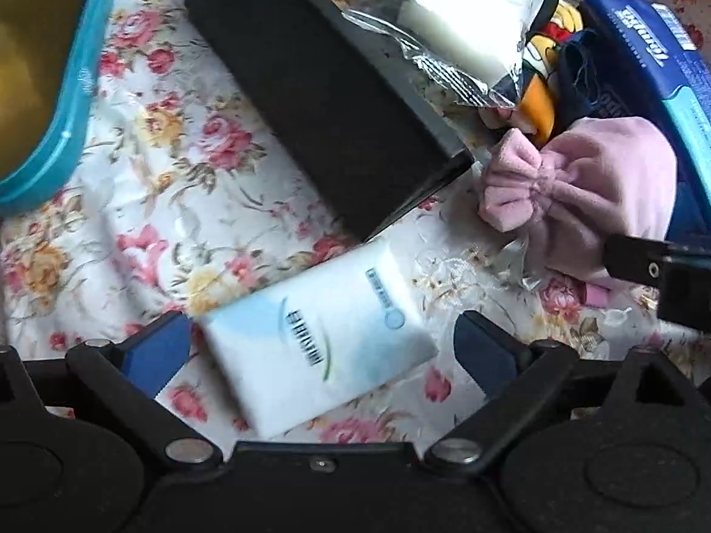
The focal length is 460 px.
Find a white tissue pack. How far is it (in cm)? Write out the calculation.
Pixel: (321, 350)
Endpoints: (228, 381), (411, 294)
Apparent span = sqrt((411 - 228)**2 + (381 - 294)**2) = 203 px
True span ~ 7.5 cm
Depth = focal length * true span / apparent span = 460 * 7.5 / 203 = 17.0 cm
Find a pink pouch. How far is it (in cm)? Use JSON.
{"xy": [589, 192], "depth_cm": 17.2}
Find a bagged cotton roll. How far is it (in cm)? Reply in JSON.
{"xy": [467, 16], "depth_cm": 17.3}
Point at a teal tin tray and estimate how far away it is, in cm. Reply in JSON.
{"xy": [90, 58], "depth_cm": 20.3}
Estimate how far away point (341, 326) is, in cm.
16.1
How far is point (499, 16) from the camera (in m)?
0.179
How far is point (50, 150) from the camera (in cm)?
17.2
